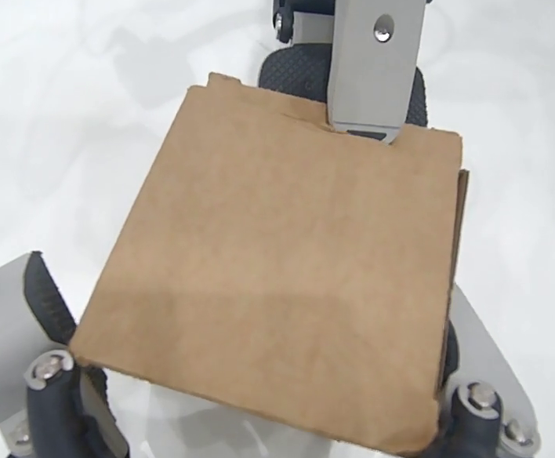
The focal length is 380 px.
Given the spot at pixel (161, 99) and the spot at pixel (503, 383), the farther one from the lens is the spot at pixel (161, 99).
Of the spot at pixel (435, 74) and the spot at pixel (403, 1), the one sitting further away is the spot at pixel (435, 74).
The distance between the camera and the spot at pixel (385, 411) comes out to 7.8 cm.
A straight line from the carton at (288, 285) to the spot at pixel (385, 411) would be 3.5 cm long.
